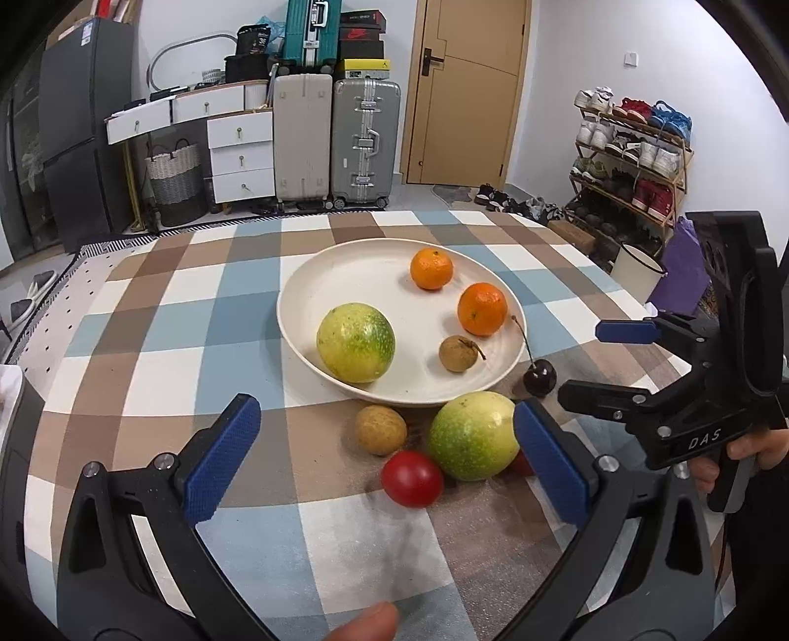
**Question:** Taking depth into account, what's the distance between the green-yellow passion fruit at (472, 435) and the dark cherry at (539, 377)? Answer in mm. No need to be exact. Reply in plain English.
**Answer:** The vector from the green-yellow passion fruit to the dark cherry has a length of 105 millimetres.

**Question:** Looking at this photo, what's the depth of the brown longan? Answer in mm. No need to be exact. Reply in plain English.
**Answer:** The distance between the lens and the brown longan is 172 millimetres.

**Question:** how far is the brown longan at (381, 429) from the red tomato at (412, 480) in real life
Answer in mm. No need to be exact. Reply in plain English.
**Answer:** From the red tomato to the brown longan it is 37 millimetres.

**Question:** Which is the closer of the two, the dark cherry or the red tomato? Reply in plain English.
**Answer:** In the comparison between the dark cherry and the red tomato, the closer to the camera is the red tomato.

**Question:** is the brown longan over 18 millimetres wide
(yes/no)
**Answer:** yes

